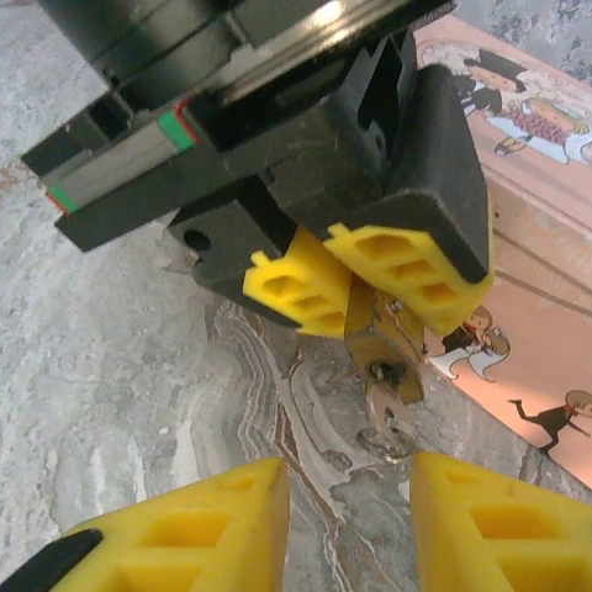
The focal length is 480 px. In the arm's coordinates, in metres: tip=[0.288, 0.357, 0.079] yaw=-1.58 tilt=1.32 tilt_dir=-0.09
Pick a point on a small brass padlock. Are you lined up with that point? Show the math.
Small brass padlock: pixel (392, 358)
Spot straight below the gripper: (287, 580)
Offset right in the picture ≈ 0.007 m
Offset up in the picture ≈ 0.025 m
Picture right, in the arm's axes = (cos(yaw), sin(yaw)) = (cos(-1.58), sin(-1.58)) = (-0.009, -1.000)
Picture up, in the arm's axes = (-sin(yaw), cos(yaw)) = (1.000, -0.009)
Move = offset right × picture right + offset up × picture up = 0.007 × (-0.009, -1.000) + 0.025 × (1.000, -0.009) = (0.025, -0.007) m
Goal = tip + move = (0.288, 0.357) + (0.025, -0.007) = (0.313, 0.350) m
Distance to move = √(0.025² + (-0.007)²) = 0.026 m
Lined up (within 0.02 m)? 0.026 ≥ 0.02, so no
